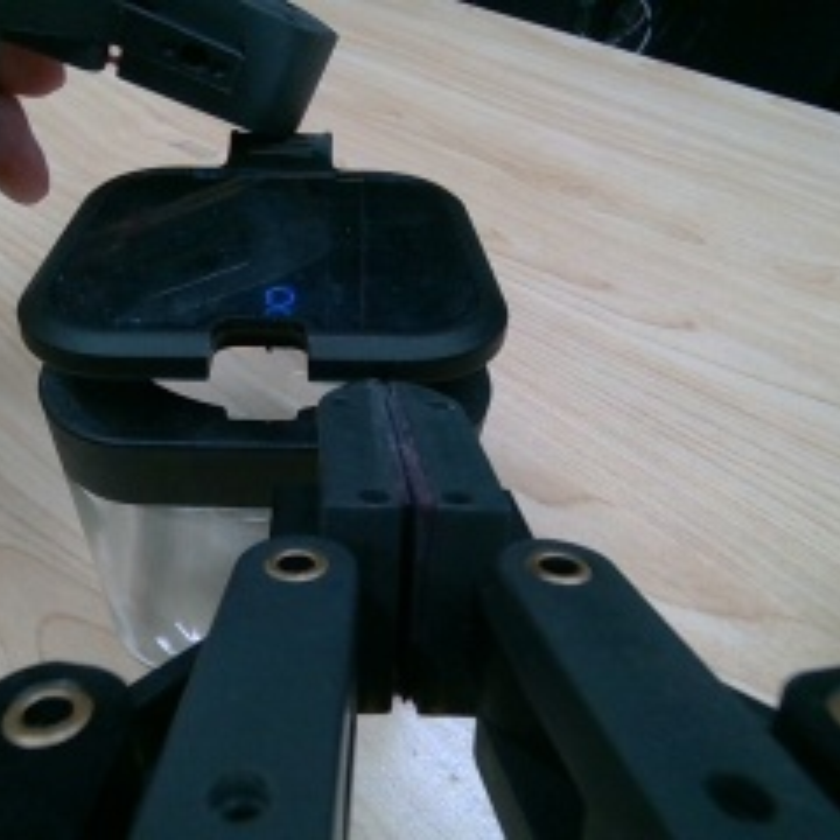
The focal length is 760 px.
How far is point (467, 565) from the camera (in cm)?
7.6
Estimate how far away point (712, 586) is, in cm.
19.3
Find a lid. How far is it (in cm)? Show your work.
Location: (267, 253)
Edge pixels: (55, 253), (485, 260)
Size in the image = √((485 − 55)² + (260 − 253)²) = 430 px
Real size ≈ 7.4 cm
Distance from the camera = focal length × real size / size in the image = 760 × 7.4 / 430 = 13.1 cm
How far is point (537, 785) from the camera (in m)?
0.065
